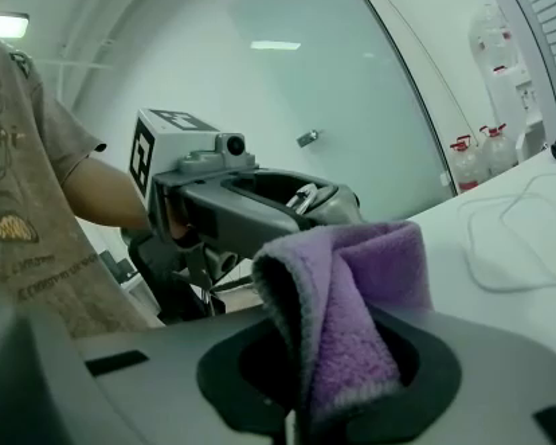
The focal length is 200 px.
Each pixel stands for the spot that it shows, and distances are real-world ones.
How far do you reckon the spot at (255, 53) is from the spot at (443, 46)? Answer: Approximately 145.7 centimeters
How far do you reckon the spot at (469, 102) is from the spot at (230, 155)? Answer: Approximately 181.1 centimeters
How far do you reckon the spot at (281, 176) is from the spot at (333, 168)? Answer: Approximately 138.3 centimeters
